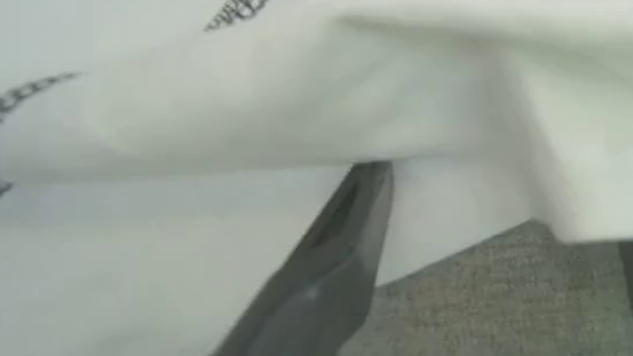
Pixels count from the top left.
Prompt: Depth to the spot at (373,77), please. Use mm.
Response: ~93 millimeters.

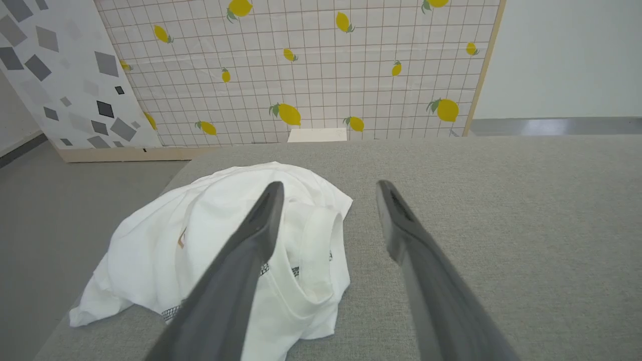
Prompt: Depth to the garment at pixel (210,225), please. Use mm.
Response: ~204 millimeters.

